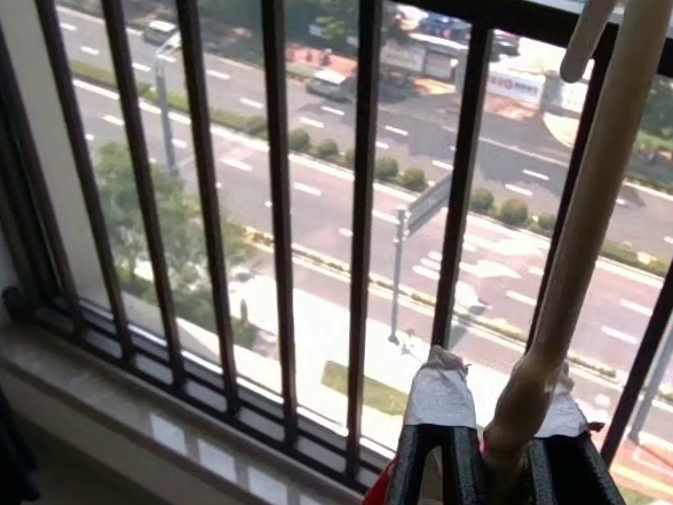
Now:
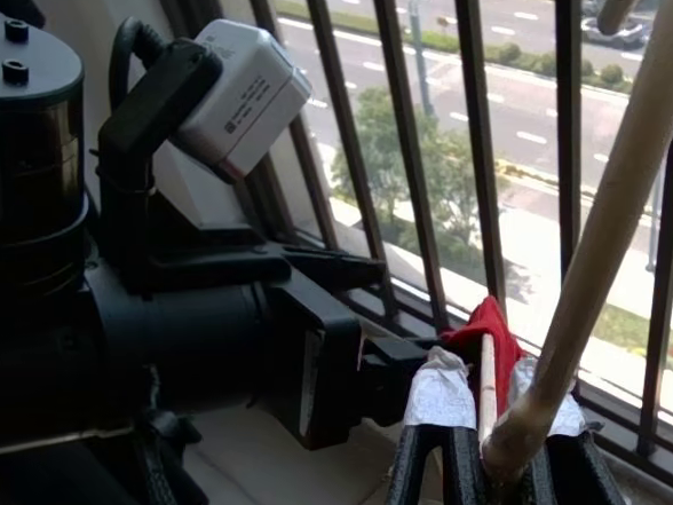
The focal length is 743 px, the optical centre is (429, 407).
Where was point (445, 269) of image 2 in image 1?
[236, 344]
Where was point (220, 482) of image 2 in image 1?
out of view
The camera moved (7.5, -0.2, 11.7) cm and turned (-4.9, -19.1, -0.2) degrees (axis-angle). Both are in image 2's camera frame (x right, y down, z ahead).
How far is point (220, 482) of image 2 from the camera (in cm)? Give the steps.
Same point in image 1: out of view, so can't triangulate
Estimated depth ≈ 161.3 cm
